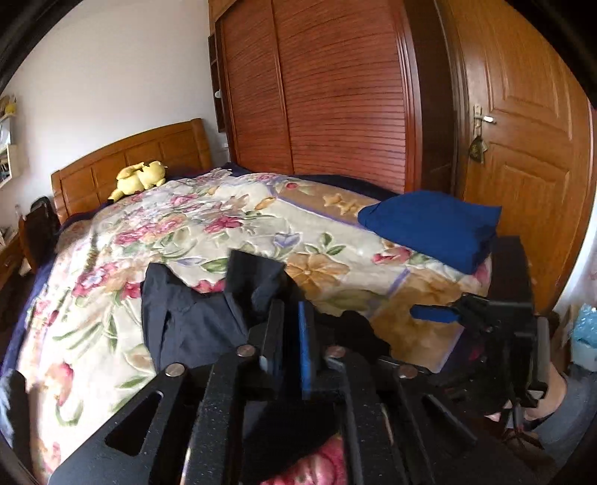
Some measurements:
The surface at [224, 143] from the surface at [391, 240], distance? Report lengths in meters. Leave out the unit.
1.90
Is the surface at [306, 389] further away from the camera than the surface at [187, 160]? True or false?
false
What is the distance between the surface at [167, 137] and the surface at [317, 164], measured point to point? Report lengths in meters. Leave out the unit.
1.34
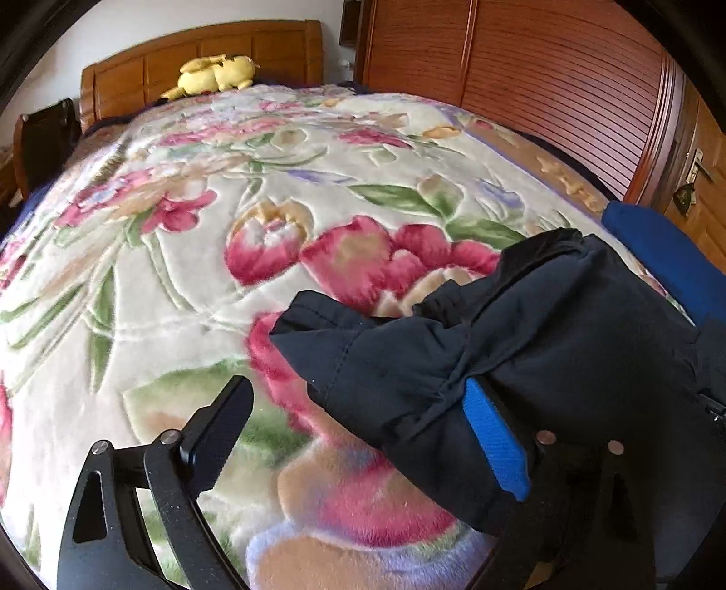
The surface at [526, 193] from the surface at [164, 160], distance? Report lengths in meters. Leave out the unit.
0.65
Is the surface at [537, 117] further away from the camera than the surface at [465, 229]? True or false?
true
What is the distance between the surface at [465, 229] and the surface at [497, 227], measured point to point? Report lengths in meters. Leave out the unit.
0.05
